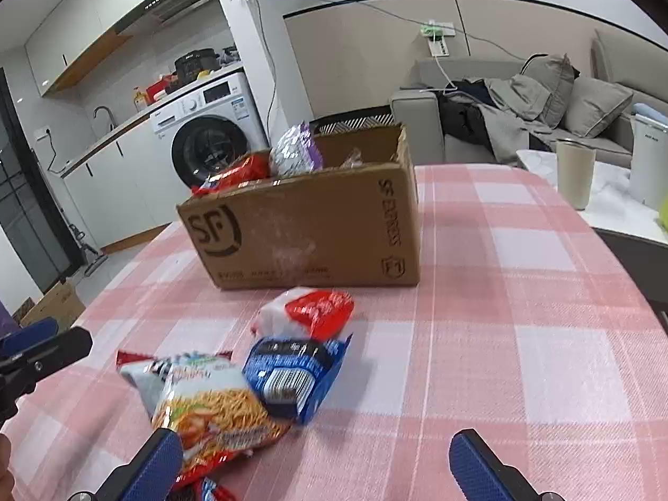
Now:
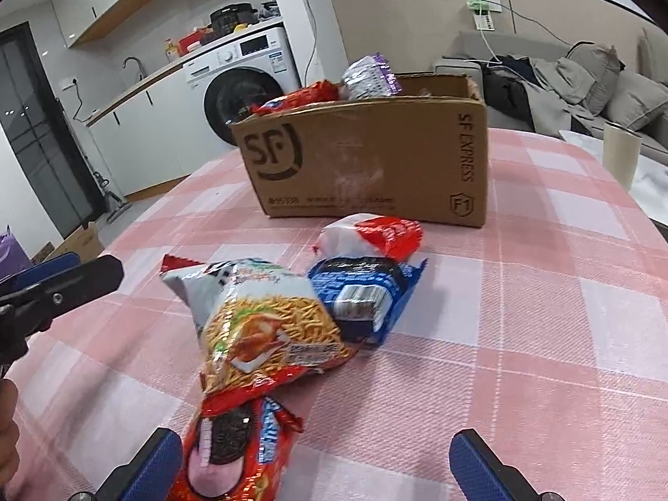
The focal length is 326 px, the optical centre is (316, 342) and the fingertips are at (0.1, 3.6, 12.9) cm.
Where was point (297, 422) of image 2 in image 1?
[232, 498]
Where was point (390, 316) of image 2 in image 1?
[314, 396]
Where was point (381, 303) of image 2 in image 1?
[302, 387]
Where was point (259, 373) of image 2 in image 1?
[198, 458]
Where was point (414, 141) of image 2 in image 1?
[340, 213]
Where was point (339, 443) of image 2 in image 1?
out of view
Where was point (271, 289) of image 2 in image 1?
[203, 385]
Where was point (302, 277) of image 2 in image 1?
[234, 367]
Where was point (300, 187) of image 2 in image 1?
[243, 262]
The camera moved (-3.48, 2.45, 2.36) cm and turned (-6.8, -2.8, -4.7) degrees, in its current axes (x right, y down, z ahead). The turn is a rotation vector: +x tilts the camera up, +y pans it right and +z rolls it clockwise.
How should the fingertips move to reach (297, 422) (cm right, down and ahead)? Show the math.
Match in image 1: (232, 498)
Lens distortion: too large to triangulate
Estimated depth ≈ 14.4 cm
Right of the camera = (x − centre x) × depth ÷ focal length = (297 − 316) × 14.4 ÷ 326 = -0.8 cm
Down from the camera = (y − centre y) × depth ÷ focal length = (422 − 342) × 14.4 ÷ 326 = 3.5 cm
From the fingertips = (right, down, depth) − fingertips = (-0.8, 3.5, 14.4) − (0.1, 3.6, 12.9) = (-0.9, -0.1, 1.5) cm
Between the fingers? maybe
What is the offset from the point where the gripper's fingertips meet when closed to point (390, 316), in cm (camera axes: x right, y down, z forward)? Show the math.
Match in image 1: (314, 396)
Lens distortion: small
With the camera's turn undone = (314, 396) rotated by (6.8, 2.8, 4.7) degrees = (327, 357)
Shift in x = 327 − 390 = -63 px
Pixels from centre = 327 − 316 = 11 px
Depth = (focal length × move right − pixels from centre × move ahead) ÷ shift = (326 × (-3.48) − 11 × 2.36) ÷ (-63) = (-1134.48 − 25.96) ÷ (-63) = -1160.44 ÷ (-63) = 18.4 cm
Right of the camera = (x − centre x) × depth ÷ focal length = (390 − 316) × 18.4 ÷ 326 = 4.2 cm
Down from the camera = (y − centre y) × depth ÷ focal length = (316 − 342) × 18.4 ÷ 326 = -1.5 cm
From the fingertips = (right, down, depth) − fingertips = (4.2, -1.5, 18.4) − (0.1, 3.6, 12.9) = (4.1, -5.1, 5.5) cm
Between the fingers? no
